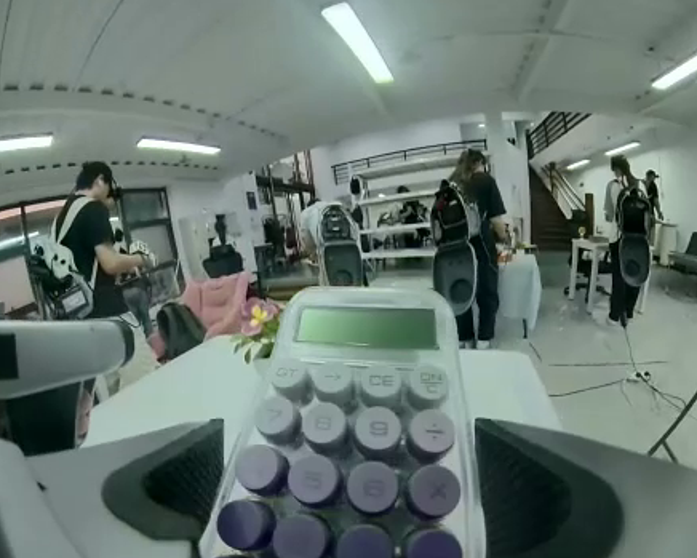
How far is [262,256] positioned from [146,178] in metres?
3.115

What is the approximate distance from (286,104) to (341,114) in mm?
949

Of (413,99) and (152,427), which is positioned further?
(413,99)

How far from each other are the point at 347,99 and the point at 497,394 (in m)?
3.968

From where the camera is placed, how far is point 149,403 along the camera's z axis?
0.353 metres

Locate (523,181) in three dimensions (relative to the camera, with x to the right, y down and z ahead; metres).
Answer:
(3.824, -2.243, 4.555)

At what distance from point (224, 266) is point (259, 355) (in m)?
2.981

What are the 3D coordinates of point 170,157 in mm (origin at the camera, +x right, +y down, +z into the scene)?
(-3211, -2300, 3655)

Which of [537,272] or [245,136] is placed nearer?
[537,272]

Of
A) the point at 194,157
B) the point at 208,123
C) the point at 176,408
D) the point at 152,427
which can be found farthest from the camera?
the point at 194,157

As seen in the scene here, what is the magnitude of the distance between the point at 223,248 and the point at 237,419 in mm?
3121

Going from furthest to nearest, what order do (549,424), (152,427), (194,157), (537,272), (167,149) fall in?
1. (194,157)
2. (167,149)
3. (537,272)
4. (152,427)
5. (549,424)

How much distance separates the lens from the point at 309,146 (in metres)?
4.197

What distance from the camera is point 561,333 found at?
5.997 feet

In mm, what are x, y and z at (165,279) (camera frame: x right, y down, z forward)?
(-3648, -83, 4171)

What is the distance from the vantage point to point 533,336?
1882mm

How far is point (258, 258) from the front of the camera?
5791 millimetres

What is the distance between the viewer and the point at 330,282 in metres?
1.987

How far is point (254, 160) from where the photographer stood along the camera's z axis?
457.8cm

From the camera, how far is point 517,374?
0.321 meters

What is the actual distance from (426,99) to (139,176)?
16.571ft

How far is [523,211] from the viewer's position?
473.5 centimetres

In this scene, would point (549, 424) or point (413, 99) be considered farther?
point (413, 99)
